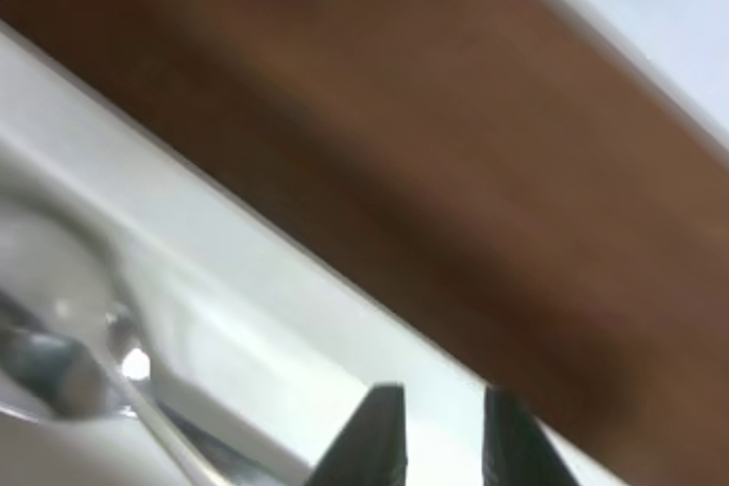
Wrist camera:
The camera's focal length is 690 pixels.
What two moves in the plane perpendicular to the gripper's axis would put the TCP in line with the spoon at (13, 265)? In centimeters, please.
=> Left 12.1 centimetres, down 3.5 centimetres.
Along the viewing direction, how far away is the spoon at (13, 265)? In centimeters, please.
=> ~19.4 centimetres.
